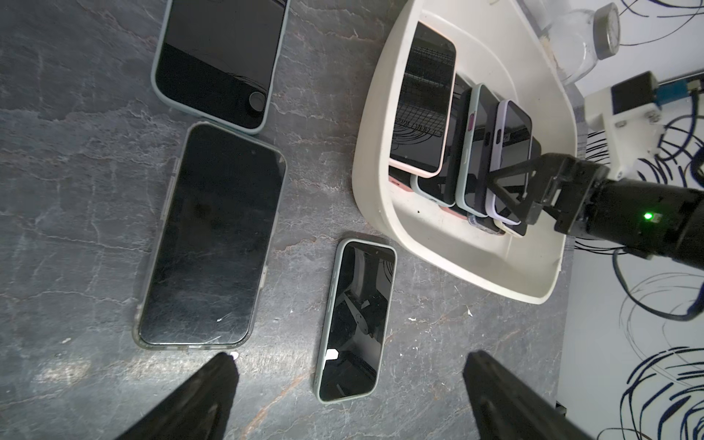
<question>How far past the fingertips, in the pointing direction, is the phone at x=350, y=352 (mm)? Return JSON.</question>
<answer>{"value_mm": 106}</answer>
